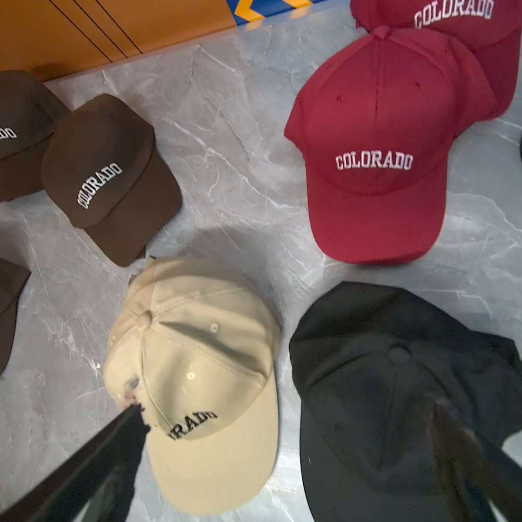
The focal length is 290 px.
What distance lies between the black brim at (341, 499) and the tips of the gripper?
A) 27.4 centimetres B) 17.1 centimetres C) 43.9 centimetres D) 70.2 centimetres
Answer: A
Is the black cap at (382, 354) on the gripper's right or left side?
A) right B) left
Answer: A
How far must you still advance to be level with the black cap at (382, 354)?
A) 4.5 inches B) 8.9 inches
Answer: A
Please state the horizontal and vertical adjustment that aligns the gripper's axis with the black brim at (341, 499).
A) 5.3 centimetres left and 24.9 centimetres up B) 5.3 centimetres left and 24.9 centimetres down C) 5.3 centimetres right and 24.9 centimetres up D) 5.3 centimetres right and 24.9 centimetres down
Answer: D
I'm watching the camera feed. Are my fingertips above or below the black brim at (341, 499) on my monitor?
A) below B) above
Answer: B
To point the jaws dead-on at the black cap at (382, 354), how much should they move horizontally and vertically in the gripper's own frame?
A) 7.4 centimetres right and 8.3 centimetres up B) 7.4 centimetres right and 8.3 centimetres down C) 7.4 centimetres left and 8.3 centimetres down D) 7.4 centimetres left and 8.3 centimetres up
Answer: B
